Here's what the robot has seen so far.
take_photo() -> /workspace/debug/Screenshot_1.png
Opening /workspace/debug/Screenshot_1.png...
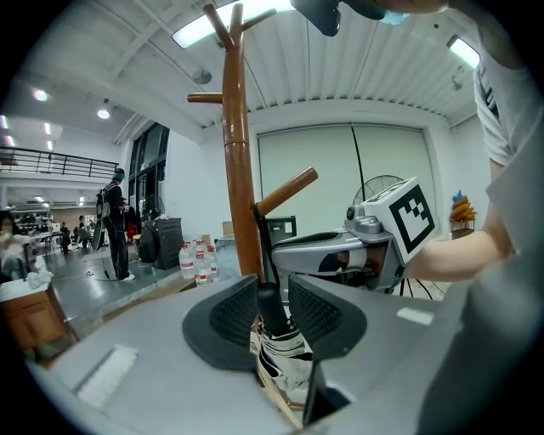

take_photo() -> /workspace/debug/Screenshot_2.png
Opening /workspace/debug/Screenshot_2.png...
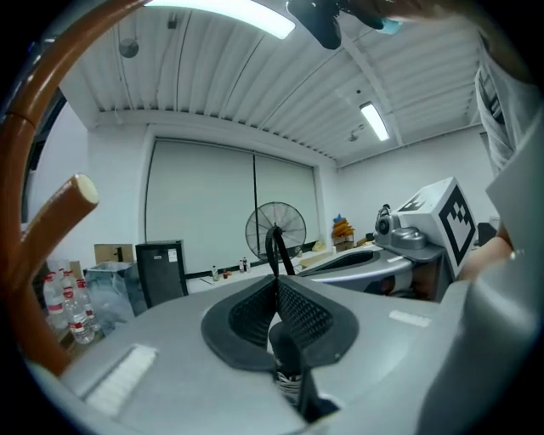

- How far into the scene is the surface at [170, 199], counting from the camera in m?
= 1.45
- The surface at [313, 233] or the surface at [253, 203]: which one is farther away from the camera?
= surface at [313, 233]
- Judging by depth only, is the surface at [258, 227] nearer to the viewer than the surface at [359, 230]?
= yes
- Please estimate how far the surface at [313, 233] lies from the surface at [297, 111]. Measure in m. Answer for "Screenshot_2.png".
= 2.47
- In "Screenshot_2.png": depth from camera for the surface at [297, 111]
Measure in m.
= 1.67
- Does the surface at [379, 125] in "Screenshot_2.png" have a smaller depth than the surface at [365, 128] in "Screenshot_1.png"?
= yes
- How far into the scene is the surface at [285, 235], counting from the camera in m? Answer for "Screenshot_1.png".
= 1.24
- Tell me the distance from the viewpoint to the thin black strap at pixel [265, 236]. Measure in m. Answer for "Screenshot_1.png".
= 0.15
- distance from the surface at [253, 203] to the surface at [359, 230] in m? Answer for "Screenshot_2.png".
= 2.74
